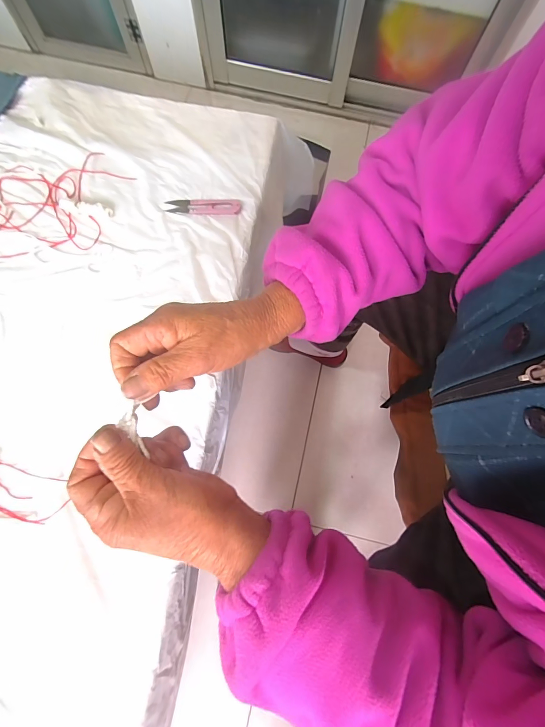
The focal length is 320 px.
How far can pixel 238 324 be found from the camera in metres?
0.235

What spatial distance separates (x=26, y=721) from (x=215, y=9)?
145.3cm

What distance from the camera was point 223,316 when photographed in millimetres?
232

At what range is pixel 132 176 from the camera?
0.453 m

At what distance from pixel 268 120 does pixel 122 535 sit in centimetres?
56.3

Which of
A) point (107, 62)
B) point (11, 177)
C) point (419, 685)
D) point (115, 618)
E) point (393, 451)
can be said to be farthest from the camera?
point (107, 62)

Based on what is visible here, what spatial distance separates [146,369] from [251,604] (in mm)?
159

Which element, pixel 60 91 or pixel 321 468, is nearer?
pixel 60 91

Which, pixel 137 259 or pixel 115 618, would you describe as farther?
pixel 137 259

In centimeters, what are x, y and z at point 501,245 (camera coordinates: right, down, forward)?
(14.5, -7.5, 20.0)

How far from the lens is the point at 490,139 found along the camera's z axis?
196 millimetres

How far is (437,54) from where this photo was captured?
3.029ft

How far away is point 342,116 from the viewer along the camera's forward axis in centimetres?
105.6

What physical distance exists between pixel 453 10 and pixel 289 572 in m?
1.327

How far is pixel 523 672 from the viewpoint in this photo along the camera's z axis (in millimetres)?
189

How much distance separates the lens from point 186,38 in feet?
3.339

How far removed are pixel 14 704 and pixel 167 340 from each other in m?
0.379

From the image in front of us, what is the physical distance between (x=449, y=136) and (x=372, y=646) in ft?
1.094

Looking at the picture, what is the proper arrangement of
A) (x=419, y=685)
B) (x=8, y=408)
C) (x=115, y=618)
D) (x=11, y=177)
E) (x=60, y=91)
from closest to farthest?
(x=419, y=685), (x=115, y=618), (x=8, y=408), (x=11, y=177), (x=60, y=91)

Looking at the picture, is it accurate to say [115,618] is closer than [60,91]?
Yes

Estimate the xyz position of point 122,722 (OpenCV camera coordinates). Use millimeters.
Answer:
(-136, 327, 308)

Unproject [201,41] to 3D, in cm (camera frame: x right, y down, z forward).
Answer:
(-21.7, -98.7, 97.0)

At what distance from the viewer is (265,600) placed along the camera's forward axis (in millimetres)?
194
